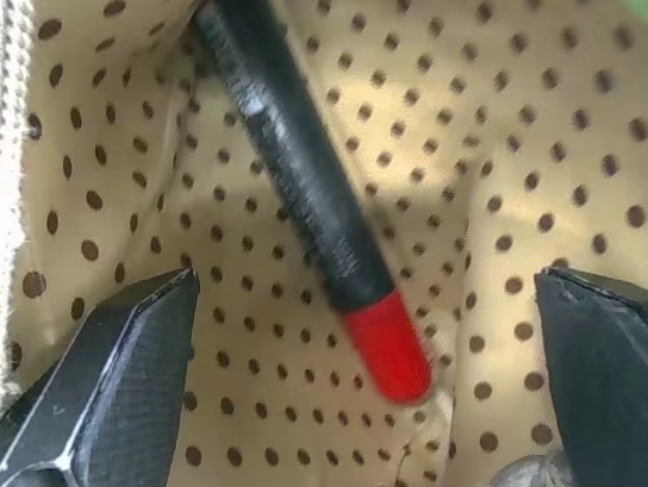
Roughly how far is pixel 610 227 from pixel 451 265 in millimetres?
43

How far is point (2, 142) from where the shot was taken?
67 mm

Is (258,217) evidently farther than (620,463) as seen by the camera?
Yes

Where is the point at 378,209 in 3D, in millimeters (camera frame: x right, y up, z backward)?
(14, 9, -140)

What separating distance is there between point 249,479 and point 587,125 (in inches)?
3.95

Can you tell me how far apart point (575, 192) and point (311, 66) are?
0.215 feet

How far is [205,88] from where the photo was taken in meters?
0.130

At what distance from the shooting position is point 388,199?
0.138 metres

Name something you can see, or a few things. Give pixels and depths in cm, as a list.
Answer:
- slim black-and-red marker (307,200): 13.6 cm

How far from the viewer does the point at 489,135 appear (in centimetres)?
12.5

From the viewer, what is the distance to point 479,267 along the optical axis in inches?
4.91

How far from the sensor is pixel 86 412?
0.205ft

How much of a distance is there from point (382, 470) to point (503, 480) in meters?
0.037

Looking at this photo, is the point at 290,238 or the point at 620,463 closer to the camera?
the point at 620,463

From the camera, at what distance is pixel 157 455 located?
0.081 metres

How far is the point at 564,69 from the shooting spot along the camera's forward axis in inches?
4.42

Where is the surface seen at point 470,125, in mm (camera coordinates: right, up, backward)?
(34, 27, -127)
